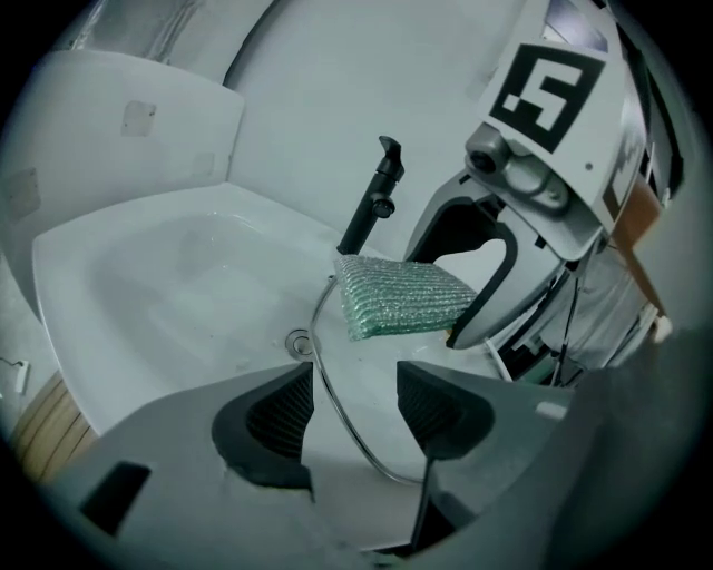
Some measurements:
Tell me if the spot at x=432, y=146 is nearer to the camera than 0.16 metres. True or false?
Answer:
False.
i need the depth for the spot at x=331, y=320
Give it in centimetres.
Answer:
Roughly 30.1 centimetres.
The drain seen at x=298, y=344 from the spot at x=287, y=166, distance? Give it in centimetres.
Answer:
Roughly 38.3 centimetres.
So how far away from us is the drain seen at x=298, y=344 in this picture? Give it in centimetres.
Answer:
Roughly 25.0 centimetres.
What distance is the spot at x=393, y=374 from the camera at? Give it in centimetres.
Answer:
Roughly 27.8 centimetres.
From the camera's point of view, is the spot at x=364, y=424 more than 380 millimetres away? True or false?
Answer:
False.
